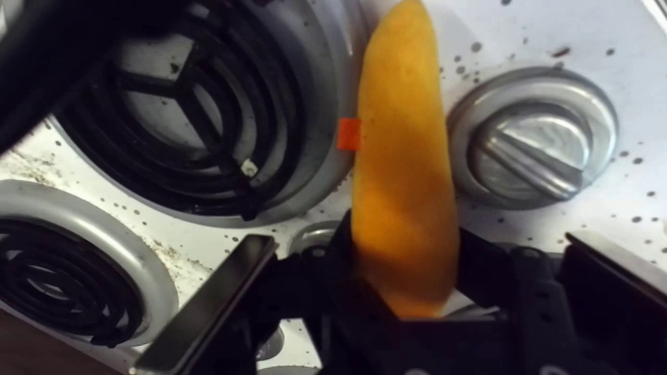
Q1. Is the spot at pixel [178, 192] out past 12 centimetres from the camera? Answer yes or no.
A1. Yes.

